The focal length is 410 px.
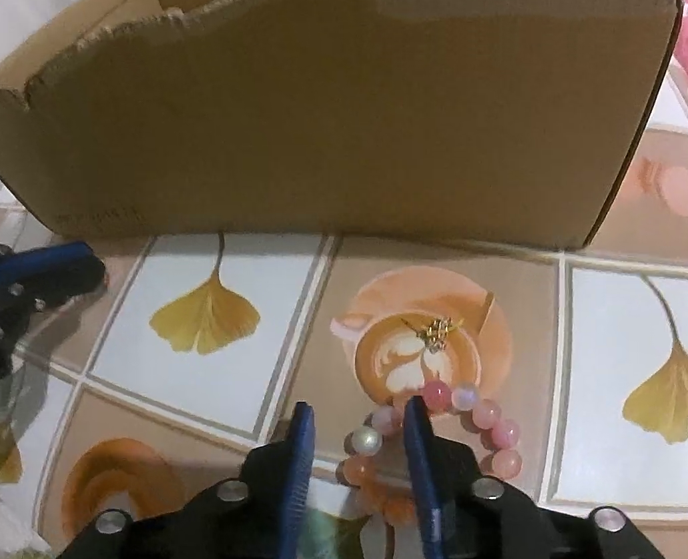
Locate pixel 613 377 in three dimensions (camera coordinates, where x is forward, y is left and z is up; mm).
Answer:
(122, -97, -33)

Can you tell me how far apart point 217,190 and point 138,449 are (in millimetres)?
109

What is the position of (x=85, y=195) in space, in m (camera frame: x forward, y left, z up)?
(0.173, 0.129, 0.045)

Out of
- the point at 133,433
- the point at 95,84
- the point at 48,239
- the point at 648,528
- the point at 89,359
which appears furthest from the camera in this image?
the point at 48,239

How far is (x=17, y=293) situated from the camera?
0.13 m

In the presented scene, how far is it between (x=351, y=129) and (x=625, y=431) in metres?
0.14

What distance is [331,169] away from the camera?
0.14 m

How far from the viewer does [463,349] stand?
0.461 ft

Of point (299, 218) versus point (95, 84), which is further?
point (299, 218)

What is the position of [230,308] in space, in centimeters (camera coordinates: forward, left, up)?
(16.6, 4.7, -1.2)

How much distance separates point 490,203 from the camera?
0.467ft

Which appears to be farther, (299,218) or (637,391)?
(299,218)

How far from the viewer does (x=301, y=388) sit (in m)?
0.14

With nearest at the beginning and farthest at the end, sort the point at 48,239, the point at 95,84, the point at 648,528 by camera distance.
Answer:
the point at 648,528 < the point at 95,84 < the point at 48,239

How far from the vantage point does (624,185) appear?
16.2 centimetres

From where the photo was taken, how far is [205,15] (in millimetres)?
92

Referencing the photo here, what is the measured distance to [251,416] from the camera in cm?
13.9

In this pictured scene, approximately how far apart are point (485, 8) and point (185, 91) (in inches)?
3.62

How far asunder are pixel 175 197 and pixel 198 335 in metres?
0.06

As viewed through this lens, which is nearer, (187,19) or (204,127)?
(187,19)

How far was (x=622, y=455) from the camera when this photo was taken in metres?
0.11

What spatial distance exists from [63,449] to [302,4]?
19.2 centimetres

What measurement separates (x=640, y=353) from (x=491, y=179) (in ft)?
0.28
